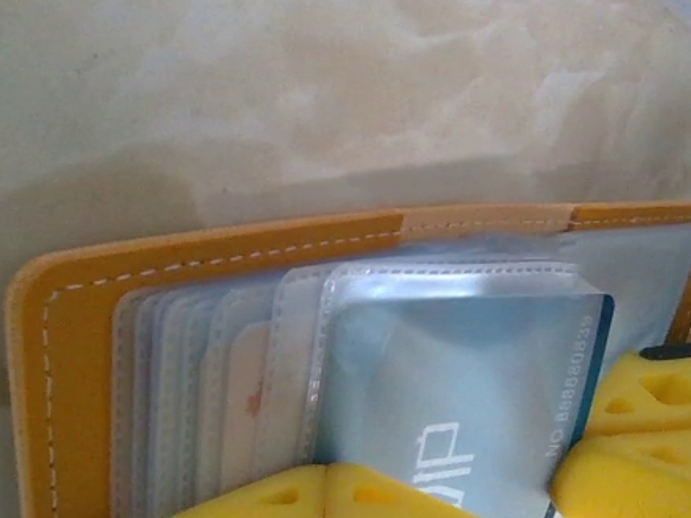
At what distance from the camera does point <453, 403> appear?

Depth: 9.8 centimetres.

Under 6 centimetres from the camera, the pale card at <236, 400>?

No

The blue card at <454, 416> closer than 22 centimetres to the lens?

Yes

What's the camera's distance to point <625, 335>?

It's 14.0 centimetres away.

which is nearer, point <426, 111> or point <149, 22>

That would be point <149, 22>.

Find the depth of point <451, 169>.

That's 10.7 centimetres.

